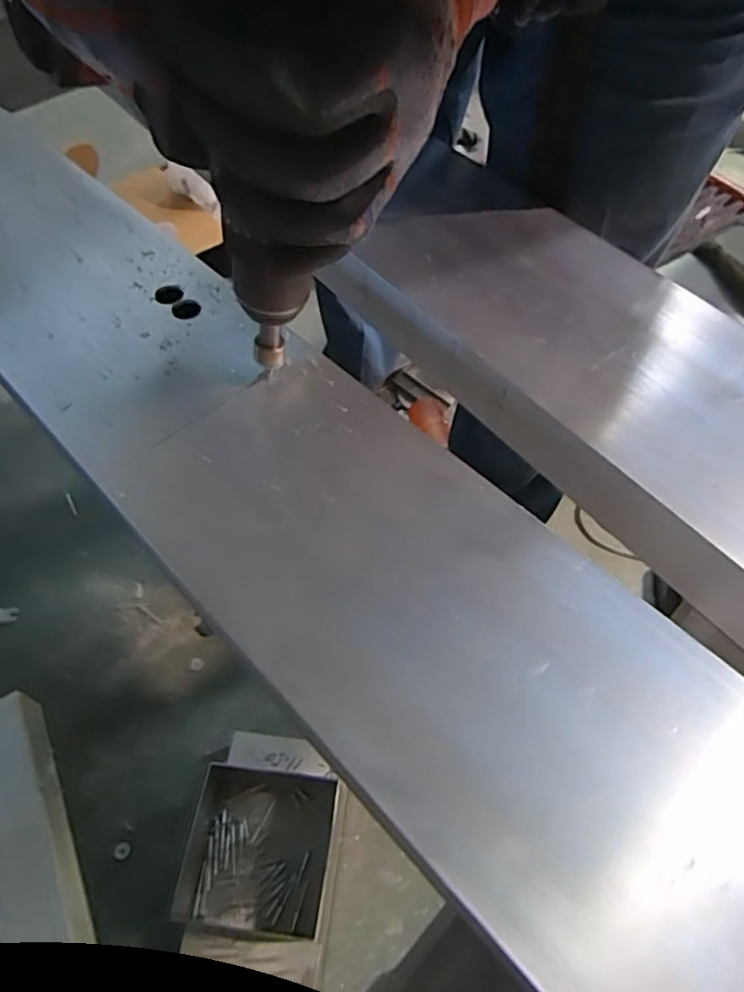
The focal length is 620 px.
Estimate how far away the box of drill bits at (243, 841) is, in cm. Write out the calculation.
Endpoints: (267, 770), (240, 938)
Physical span ≈ 19.5 cm
Span in pixels = √((267 − 240)² + (938 − 770)²) = 170 px
Depth = focal length × physical span / span in pixels = 620 × 19.5 / 170 = 71.1 cm
